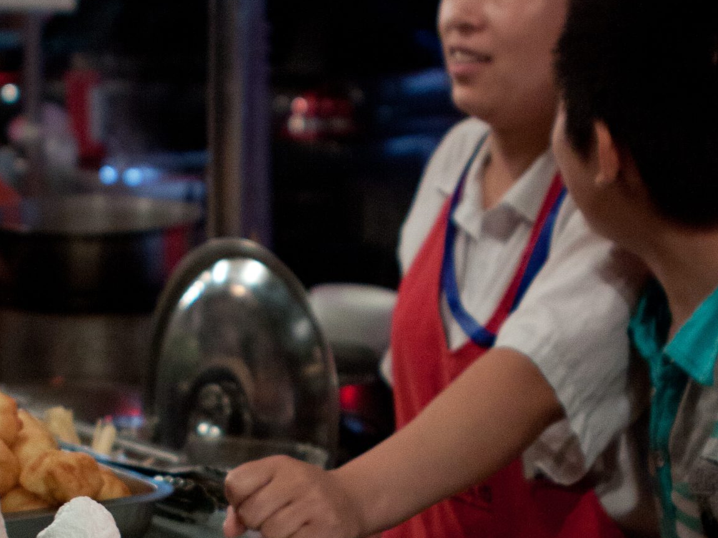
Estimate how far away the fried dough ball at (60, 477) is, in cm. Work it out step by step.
Opposite edges: (19, 478), (102, 478)
Real span ≈ 9.1 cm
Span in the image = 102 - 19 = 83 px
Focal length ≈ 1500 px
Depth = focal length · real span / span in the image = 1500 · 9.1 / 83 = 164.5 cm
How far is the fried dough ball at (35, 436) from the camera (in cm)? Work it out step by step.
Opposite edges: (18, 410), (44, 453)
Real span ≈ 5.8 cm
Span in the image = √((44 - 18)² + (453 - 410)²) = 50 px
Depth = focal length · real span / span in the image = 1500 · 5.8 / 50 = 174.0 cm
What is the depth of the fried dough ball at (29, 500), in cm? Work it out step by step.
Opposite edges: (0, 508), (51, 503)
Real span ≈ 5.6 cm
Span in the image = √((51 - 0)² + (508 - 503)²) = 51 px
Depth = focal length · real span / span in the image = 1500 · 5.6 / 51 = 164.7 cm
